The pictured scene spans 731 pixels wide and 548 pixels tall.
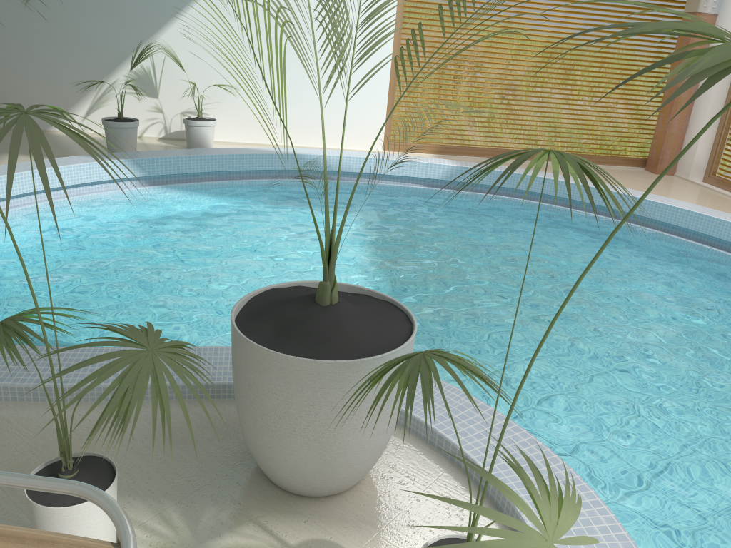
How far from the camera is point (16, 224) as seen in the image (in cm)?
555

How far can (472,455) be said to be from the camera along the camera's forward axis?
98.6 inches

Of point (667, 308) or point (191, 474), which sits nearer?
point (191, 474)

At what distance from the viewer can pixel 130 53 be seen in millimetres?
7969

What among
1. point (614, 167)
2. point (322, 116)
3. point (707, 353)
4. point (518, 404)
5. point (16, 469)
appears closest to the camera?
point (322, 116)

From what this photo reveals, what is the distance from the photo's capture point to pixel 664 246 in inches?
264

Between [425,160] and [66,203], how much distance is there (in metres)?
4.27

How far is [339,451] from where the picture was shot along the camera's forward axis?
6.96 ft

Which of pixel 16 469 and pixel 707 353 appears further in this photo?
pixel 707 353

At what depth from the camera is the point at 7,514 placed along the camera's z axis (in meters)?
2.11

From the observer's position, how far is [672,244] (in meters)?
6.80

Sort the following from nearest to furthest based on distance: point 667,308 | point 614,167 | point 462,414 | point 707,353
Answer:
point 462,414 → point 707,353 → point 667,308 → point 614,167

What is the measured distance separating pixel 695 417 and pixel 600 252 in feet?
9.35

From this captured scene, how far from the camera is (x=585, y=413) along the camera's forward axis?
3495mm

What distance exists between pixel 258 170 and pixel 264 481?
5957 millimetres

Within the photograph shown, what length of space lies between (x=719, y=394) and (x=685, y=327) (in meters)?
0.98

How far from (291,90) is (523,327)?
5264 mm

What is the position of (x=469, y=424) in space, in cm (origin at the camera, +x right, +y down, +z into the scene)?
(44, 64, 270)

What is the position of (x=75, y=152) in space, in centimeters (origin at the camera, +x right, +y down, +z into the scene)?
(-331, -139, 723)

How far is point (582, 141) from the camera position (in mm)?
14693

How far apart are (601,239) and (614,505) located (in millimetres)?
4400

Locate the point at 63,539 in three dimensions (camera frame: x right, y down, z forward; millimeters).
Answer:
(-569, 500, 1191)
